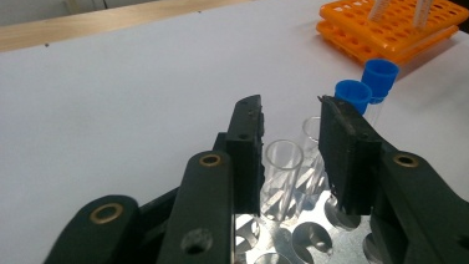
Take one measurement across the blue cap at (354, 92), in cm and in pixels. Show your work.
Actual span ~ 1.3 cm
Edges: (339, 83), (367, 101)
Span in the image = sqrt((367 - 339)**2 + (101 - 83)**2) = 33 px
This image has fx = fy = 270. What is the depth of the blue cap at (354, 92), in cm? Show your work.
Depth = focal length * actual span / span in the image = 270 * 1.3 / 33 = 10.6 cm
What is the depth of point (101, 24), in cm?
39.2
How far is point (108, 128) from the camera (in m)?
0.240
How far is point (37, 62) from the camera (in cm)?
28.9
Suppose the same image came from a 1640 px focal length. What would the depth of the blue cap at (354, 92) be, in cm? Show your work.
Depth = focal length * actual span / span in the image = 1640 * 1.3 / 33 = 64.6 cm
